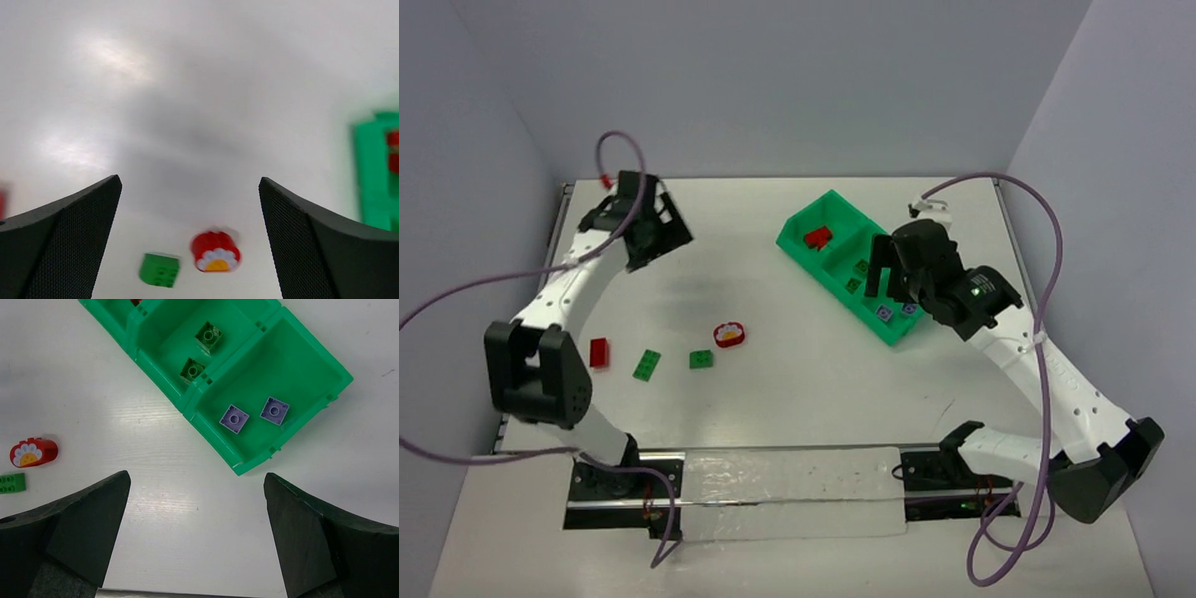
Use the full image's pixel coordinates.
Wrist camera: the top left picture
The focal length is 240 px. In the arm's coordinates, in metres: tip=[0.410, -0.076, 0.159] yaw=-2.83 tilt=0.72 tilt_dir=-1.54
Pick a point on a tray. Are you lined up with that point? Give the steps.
Tray: at (368, 180)
Where the gripper would land if lowered straight down: (165, 142)
Error right in the picture ≈ 0.273 m
Error up in the picture ≈ -0.057 m
Picture right, in the arm's axes = (cos(yaw), sin(yaw)) = (cos(-2.83), sin(-2.83)) = (-0.952, -0.307)
Picture up, in the arm's axes = (-sin(yaw), cos(yaw)) = (0.307, -0.952)
Move = error right · picture right + error up · picture up = 0.273 · (-0.952, -0.307) + (-0.057) · (0.307, -0.952) = (-0.277, -0.030) m
Target = tip + move = (0.410, -0.076) + (-0.277, -0.030) = (0.133, -0.106) m
Length of the move = √((-0.277)² + (-0.030)²) = 0.279 m
Lined up (within 0.02 m)? 0.279 ≥ 0.02, so no
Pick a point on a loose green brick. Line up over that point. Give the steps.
Loose green brick: at (159, 270)
Where the gripper would land if lowered straight down: (165, 142)
Error right in the picture ≈ -0.013 m
Error up in the picture ≈ -0.162 m
Picture right, in the arm's axes = (cos(yaw), sin(yaw)) = (cos(-2.83), sin(-2.83)) = (-0.952, -0.307)
Picture up, in the arm's axes = (-sin(yaw), cos(yaw)) = (0.307, -0.952)
Move = error right · picture right + error up · picture up = -0.013 · (-0.952, -0.307) + (-0.162) · (0.307, -0.952) = (-0.037, 0.158) m
Target = tip + move = (0.410, -0.076) + (-0.037, 0.158) = (0.373, 0.082) m
Length of the move = √((-0.037)² + 0.158²) = 0.162 m
Lined up already (within 0.02 m)? 0.162 ≥ 0.02, so no
